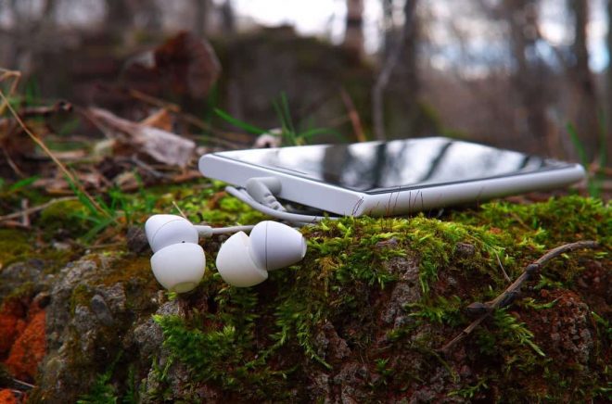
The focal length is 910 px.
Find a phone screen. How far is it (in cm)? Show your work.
Location: (394, 162)
Endpoints: (216, 154), (569, 165)
Size in the image = sqrt((569 - 216)^2 + (165 - 154)^2) = 353 px
Real size: about 11.5 cm
Depth = focal length * real size / size in the image = 910 * 11.5 / 353 = 29.6 cm
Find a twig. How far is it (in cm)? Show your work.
Location: (515, 287)
Endpoints: (439, 350), (594, 241)
Size in the image = sqrt((594 - 439)^2 + (350 - 241)^2) = 189 px
Real size: about 4.7 cm
Depth = focal length * real size / size in the image = 910 * 4.7 / 189 = 22.6 cm
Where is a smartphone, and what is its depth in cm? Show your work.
Location: (390, 173)
Endpoints: (201, 170), (582, 176)
Size in the image = sqrt((582 - 201)^2 + (176 - 170)^2) = 381 px
Real size: about 11.9 cm
Depth = focal length * real size / size in the image = 910 * 11.9 / 381 = 28.4 cm
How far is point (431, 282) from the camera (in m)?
0.228
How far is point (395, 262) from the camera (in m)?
0.229
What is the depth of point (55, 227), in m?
0.325
